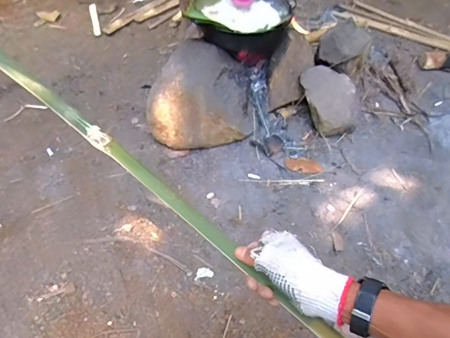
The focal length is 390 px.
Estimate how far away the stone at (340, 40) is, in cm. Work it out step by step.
Edges: (322, 62), (364, 28)
Actual span ≈ 15.7 cm
Apparent span = sqrt((364 - 322)^2 + (62 - 28)^2) = 54 px
Distance from the camera = focal length * actual span / apparent span = 390 * 15.7 / 54 = 113.4 cm
